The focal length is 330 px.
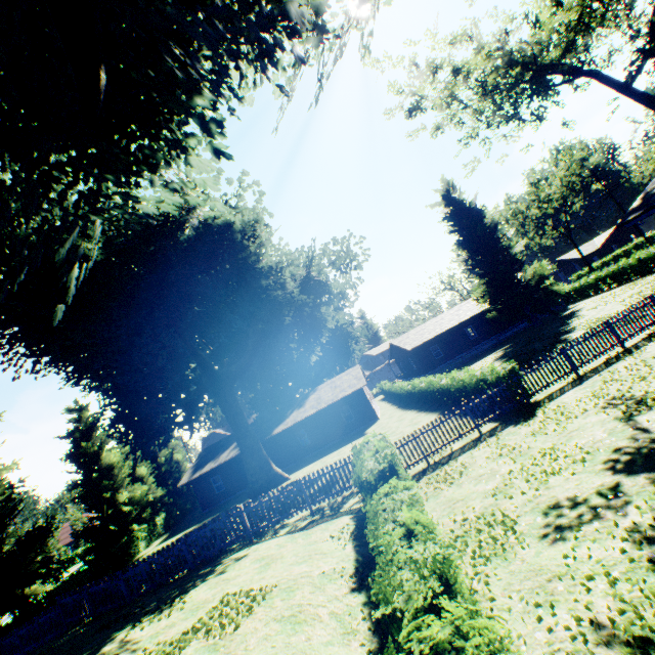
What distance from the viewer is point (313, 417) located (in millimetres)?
32781

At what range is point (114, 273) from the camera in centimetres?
1911

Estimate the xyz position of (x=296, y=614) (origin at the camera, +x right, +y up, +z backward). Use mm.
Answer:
(-602, -5533, -6312)

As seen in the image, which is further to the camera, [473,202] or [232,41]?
[473,202]

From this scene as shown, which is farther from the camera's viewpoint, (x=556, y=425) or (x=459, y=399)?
(x=459, y=399)

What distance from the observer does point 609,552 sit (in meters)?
5.25

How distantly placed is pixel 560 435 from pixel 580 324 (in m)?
19.2

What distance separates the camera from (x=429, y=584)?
3920mm

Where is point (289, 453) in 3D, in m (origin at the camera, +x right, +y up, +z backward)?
(-3.83, -12.60, -32.66)

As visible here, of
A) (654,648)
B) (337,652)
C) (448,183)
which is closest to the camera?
(654,648)

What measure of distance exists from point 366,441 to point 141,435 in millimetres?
22246

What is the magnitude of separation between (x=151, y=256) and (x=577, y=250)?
2645 inches

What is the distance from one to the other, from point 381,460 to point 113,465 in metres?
35.2

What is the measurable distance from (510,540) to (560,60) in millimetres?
25680

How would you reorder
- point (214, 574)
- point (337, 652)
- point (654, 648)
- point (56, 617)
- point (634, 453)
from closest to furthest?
point (654, 648) < point (337, 652) < point (634, 453) < point (214, 574) < point (56, 617)

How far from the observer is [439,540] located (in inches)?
184

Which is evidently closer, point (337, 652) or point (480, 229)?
point (337, 652)

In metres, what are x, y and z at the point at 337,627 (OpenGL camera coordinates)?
(0.18, -5.53, -6.03)

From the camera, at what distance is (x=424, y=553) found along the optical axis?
446 cm

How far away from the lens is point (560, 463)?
330 inches

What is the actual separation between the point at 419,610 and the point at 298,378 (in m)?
25.1

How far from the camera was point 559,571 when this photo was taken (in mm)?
5371

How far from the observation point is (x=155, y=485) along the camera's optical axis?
3906cm
